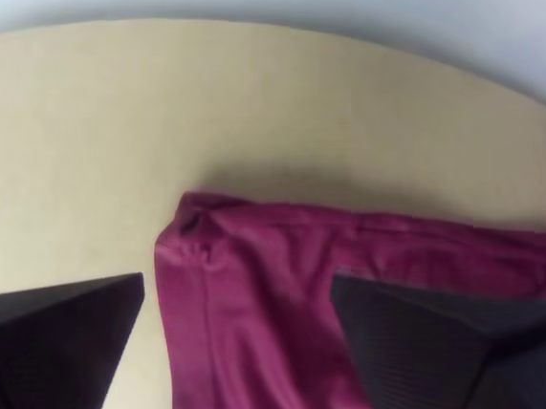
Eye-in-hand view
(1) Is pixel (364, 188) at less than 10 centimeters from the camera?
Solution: no
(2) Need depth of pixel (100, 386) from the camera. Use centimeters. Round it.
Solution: The camera is 7 centimeters from pixel (100, 386).
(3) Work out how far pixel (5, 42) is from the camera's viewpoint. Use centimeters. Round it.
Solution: Roughly 19 centimeters.
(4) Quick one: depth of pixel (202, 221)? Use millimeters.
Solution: Close to 169 millimeters.
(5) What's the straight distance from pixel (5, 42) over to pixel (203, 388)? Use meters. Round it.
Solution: It comes to 0.31 meters.
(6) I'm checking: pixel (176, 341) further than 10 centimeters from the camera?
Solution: yes
